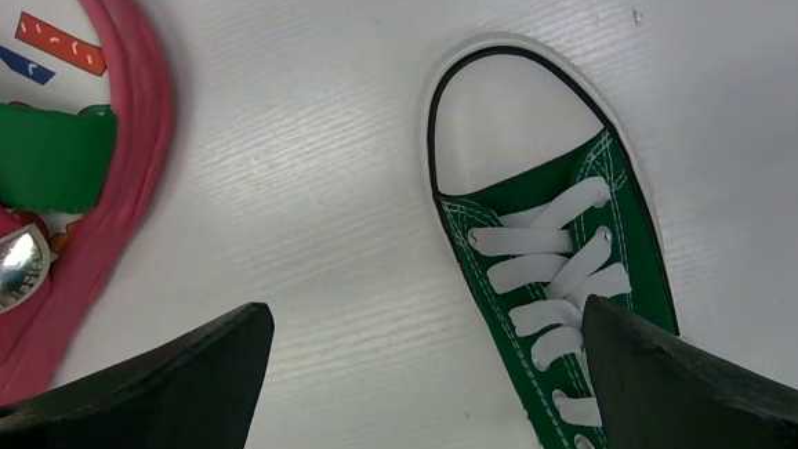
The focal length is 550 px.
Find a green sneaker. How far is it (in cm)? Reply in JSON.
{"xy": [539, 192], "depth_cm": 21.3}
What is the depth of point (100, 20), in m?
0.226
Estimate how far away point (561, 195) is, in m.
0.210
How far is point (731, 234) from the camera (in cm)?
25.5
